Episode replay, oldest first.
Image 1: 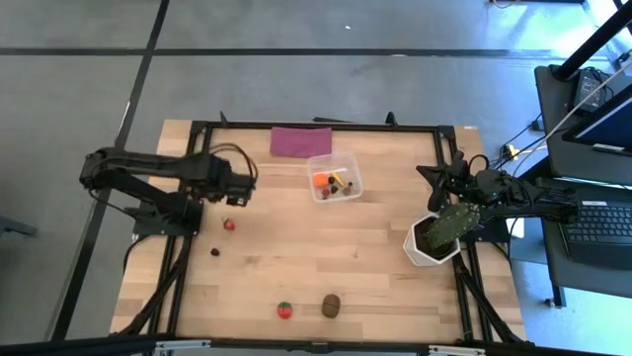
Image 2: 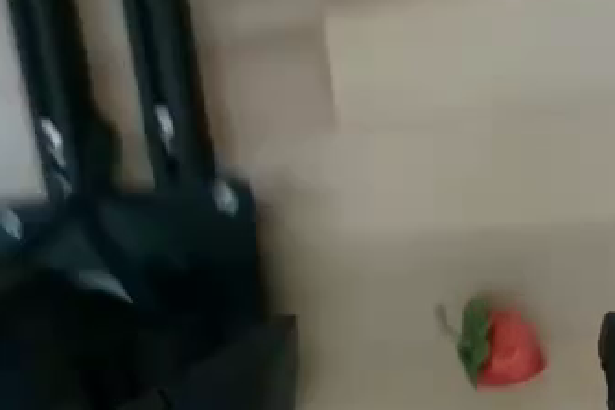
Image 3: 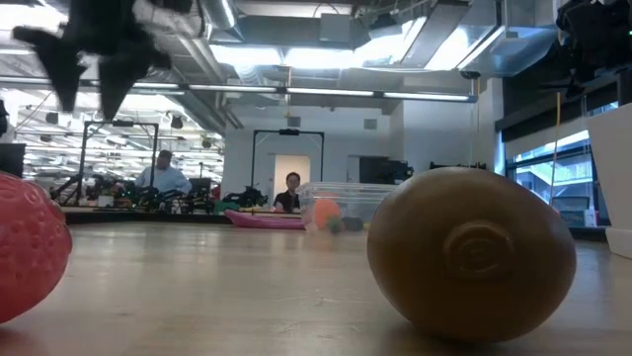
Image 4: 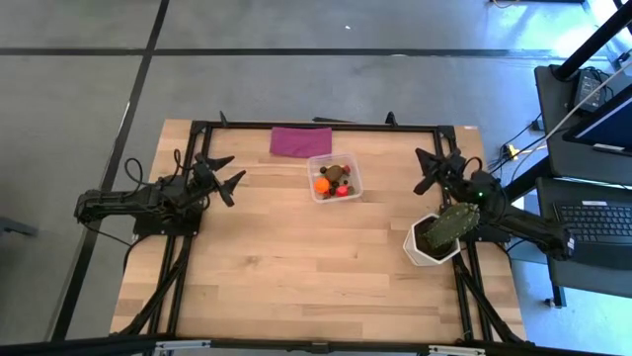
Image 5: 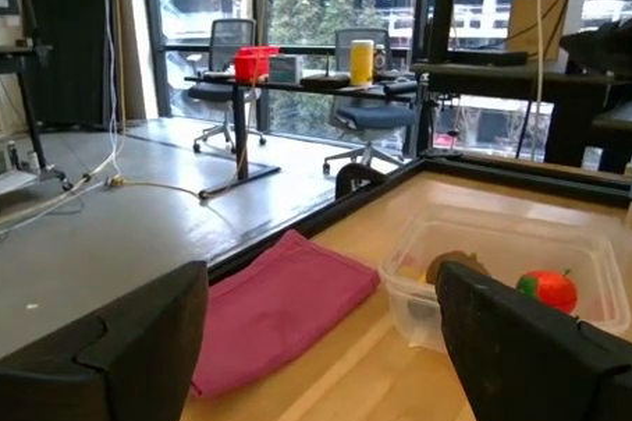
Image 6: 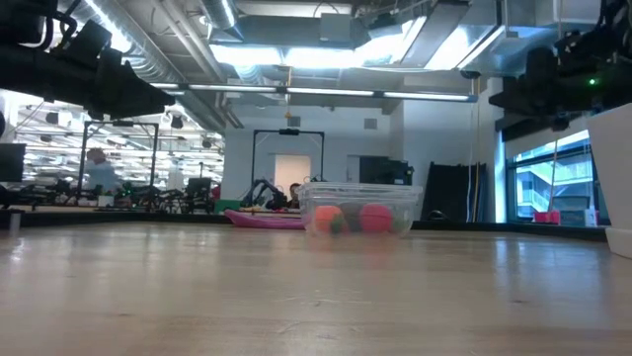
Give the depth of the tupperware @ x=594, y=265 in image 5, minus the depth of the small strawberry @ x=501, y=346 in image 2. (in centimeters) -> 15.6 centimetres
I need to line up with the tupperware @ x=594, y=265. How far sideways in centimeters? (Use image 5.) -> right: 25.7 centimetres
